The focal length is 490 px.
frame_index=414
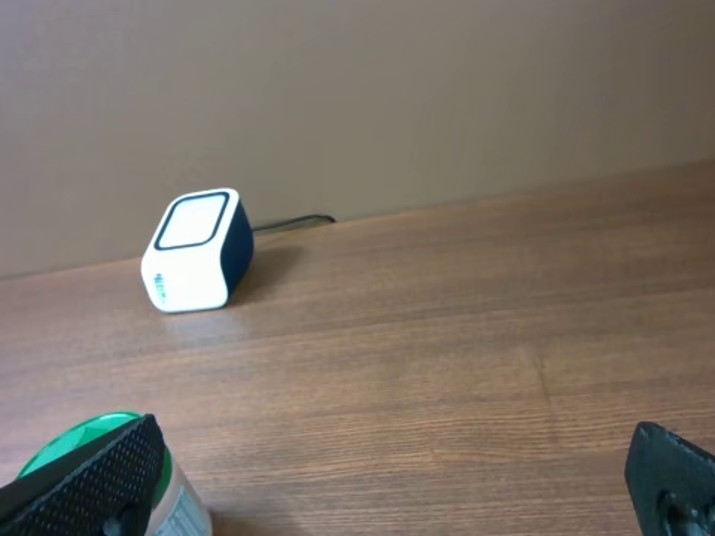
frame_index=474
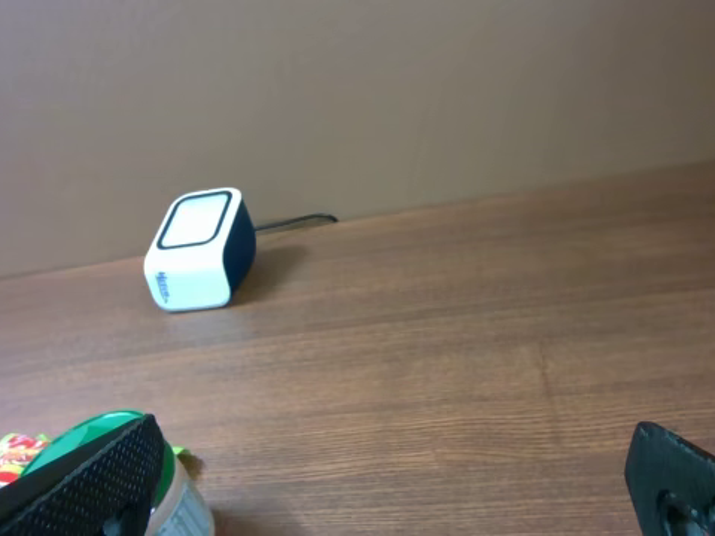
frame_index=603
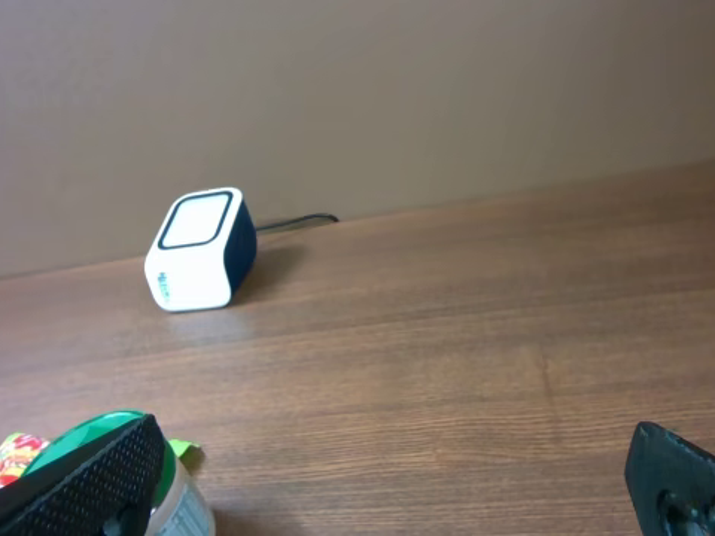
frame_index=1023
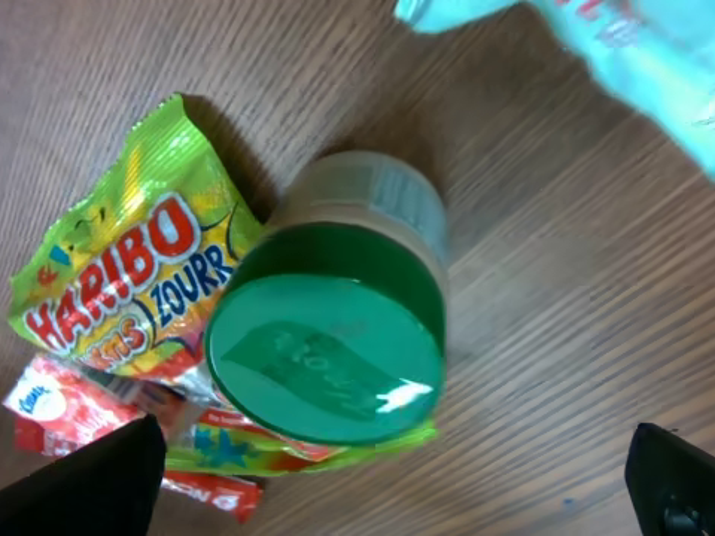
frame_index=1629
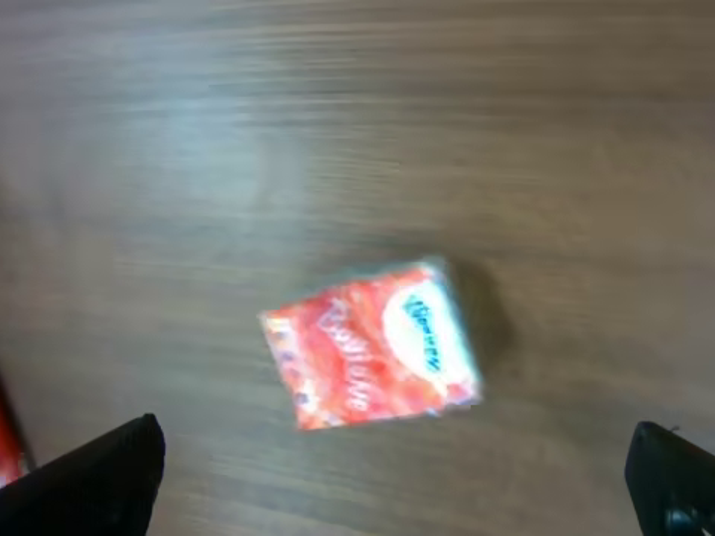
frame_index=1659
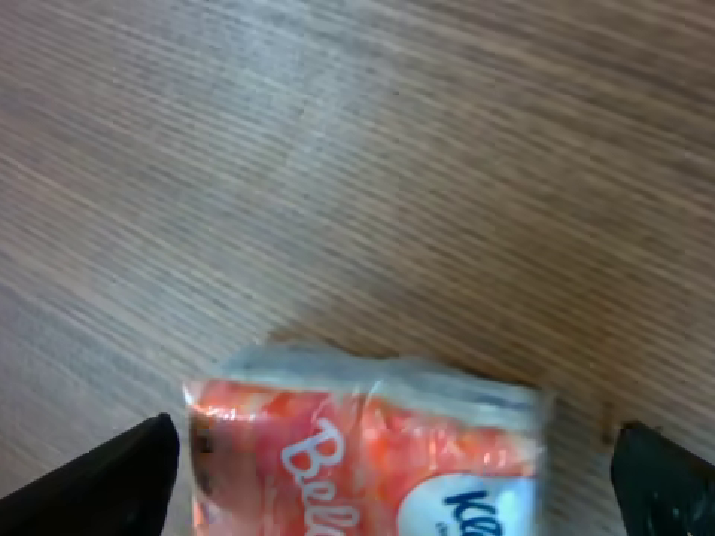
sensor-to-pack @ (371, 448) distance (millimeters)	85
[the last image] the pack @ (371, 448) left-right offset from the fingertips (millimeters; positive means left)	+4
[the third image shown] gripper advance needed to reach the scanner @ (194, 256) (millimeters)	368
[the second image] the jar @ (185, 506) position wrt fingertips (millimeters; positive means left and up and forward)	[+100, -127, +87]
